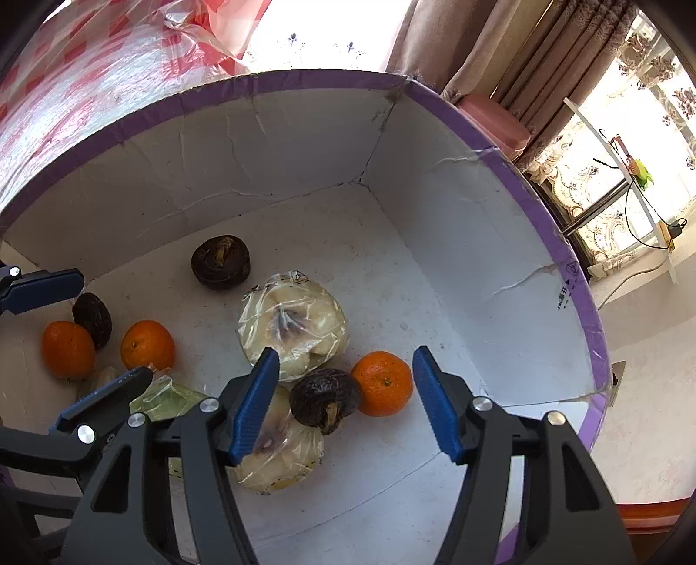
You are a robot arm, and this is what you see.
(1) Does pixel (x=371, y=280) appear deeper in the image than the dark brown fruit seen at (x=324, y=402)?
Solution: yes
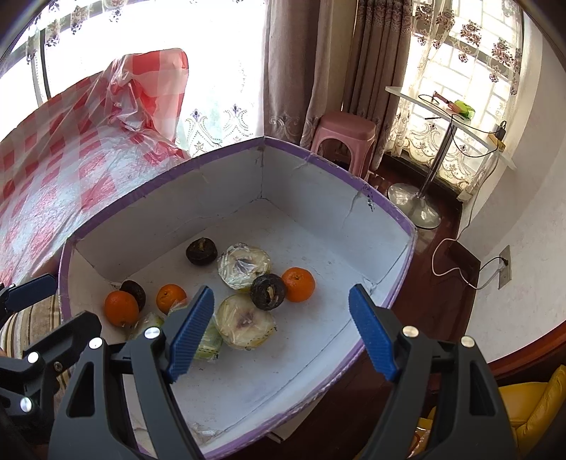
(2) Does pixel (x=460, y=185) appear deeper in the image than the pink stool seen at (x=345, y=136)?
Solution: yes
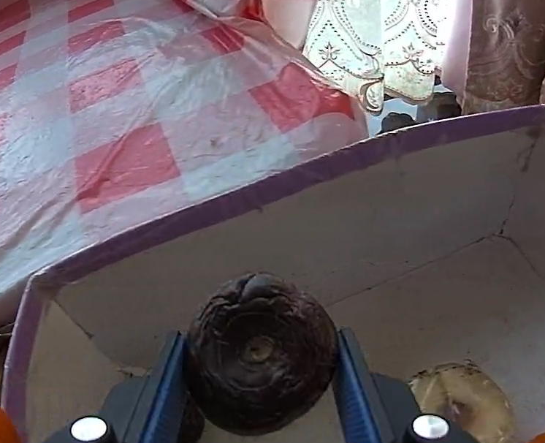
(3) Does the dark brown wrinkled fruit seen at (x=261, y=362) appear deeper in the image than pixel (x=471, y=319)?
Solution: no
